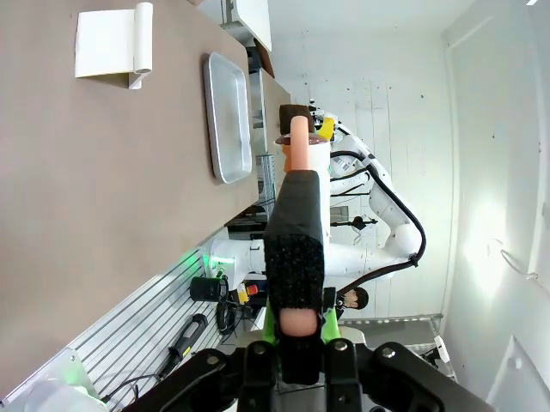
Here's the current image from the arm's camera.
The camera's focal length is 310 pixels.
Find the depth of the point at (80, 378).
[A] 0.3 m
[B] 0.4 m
[B] 0.4 m
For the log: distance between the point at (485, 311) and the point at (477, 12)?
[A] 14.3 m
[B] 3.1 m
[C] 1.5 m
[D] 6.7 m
[B] 3.1 m
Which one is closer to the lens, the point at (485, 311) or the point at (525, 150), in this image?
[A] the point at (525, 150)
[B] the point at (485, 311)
[A] the point at (525, 150)
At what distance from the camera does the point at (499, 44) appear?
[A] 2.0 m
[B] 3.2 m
[A] 2.0 m
